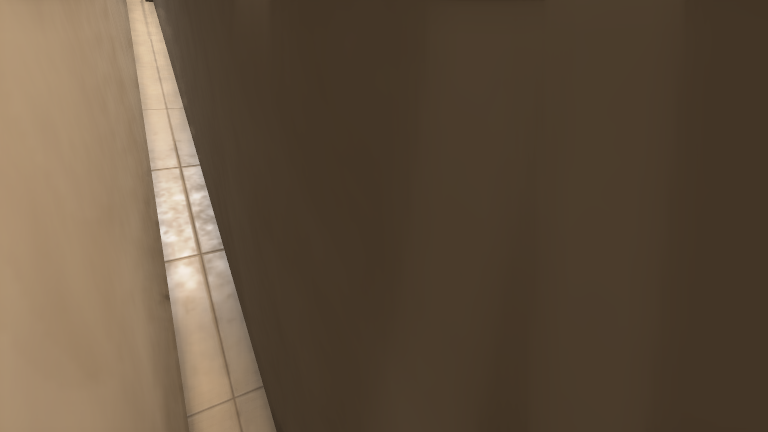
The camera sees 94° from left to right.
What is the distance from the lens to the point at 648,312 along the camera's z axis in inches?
2.94

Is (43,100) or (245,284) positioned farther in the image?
(245,284)

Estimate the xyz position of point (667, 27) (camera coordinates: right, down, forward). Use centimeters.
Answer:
(5.0, -3.3, 6.3)

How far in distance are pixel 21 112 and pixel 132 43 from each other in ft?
7.902

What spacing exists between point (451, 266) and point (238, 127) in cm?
42.7

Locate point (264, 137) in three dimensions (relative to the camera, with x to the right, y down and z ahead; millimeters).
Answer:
(-117, -77, 352)

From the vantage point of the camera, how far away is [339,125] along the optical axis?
0.630 ft

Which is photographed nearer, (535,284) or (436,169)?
(535,284)

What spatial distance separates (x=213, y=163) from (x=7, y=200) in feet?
2.397

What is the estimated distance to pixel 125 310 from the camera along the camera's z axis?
0.451 meters

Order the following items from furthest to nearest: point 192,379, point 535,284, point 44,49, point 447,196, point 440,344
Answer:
point 192,379 > point 44,49 > point 440,344 > point 447,196 > point 535,284

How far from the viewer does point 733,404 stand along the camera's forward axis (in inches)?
2.57

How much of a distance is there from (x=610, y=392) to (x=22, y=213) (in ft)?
1.057

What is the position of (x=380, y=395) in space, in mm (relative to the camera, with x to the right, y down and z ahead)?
(-2, 108, 216)

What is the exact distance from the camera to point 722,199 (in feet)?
0.200

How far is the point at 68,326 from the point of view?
263 mm

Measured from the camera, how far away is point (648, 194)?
7.1 centimetres

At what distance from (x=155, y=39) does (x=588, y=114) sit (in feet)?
9.318

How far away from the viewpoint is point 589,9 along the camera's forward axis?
0.073 meters

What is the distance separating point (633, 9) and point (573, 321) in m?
0.069

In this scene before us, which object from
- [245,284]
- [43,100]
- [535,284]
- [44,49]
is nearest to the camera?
[535,284]

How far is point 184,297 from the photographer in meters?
1.029

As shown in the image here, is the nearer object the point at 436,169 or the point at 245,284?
the point at 436,169
